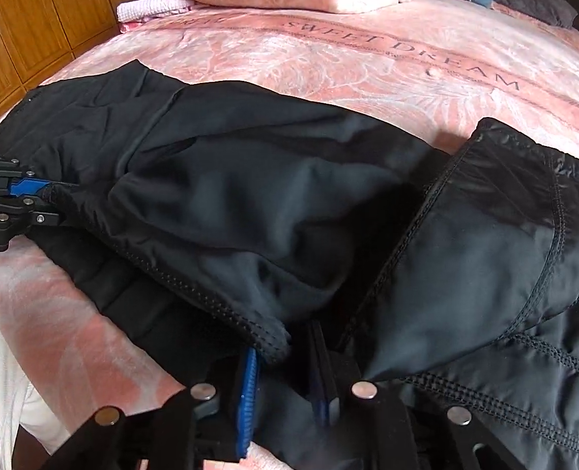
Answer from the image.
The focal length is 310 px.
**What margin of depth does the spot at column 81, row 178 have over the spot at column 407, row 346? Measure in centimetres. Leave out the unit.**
9.7

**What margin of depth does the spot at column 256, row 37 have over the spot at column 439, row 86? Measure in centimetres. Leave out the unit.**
13.3

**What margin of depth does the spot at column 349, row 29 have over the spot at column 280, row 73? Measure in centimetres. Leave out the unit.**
11.8

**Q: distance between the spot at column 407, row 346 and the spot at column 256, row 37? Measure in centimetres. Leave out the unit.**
50.3

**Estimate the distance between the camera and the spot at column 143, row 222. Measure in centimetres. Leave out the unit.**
15.2

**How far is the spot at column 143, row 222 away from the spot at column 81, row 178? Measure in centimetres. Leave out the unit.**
10.4

